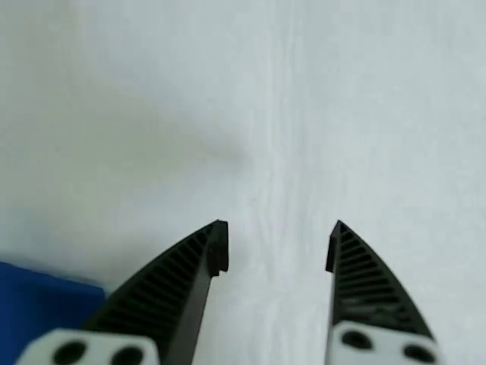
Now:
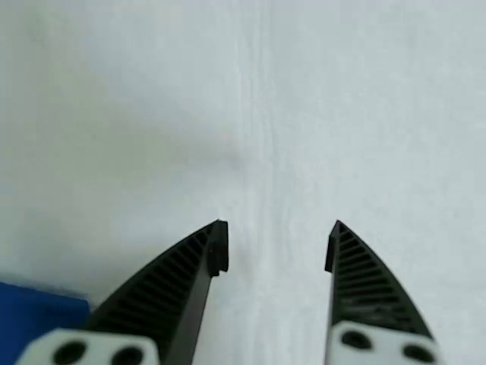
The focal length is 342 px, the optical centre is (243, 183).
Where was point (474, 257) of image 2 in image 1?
out of view
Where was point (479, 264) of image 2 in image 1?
out of view
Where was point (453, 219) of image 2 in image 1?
[480, 219]
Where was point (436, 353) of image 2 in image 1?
on the gripper
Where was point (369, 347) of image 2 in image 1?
on the gripper
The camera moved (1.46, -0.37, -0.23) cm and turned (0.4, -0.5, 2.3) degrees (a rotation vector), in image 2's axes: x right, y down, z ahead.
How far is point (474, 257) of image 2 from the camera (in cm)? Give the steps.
In image 1: out of view, so can't triangulate
Depth by eye ≈ 17.1 cm
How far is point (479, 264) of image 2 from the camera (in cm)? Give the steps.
In image 1: out of view, so can't triangulate
Depth by eye ≈ 17.1 cm
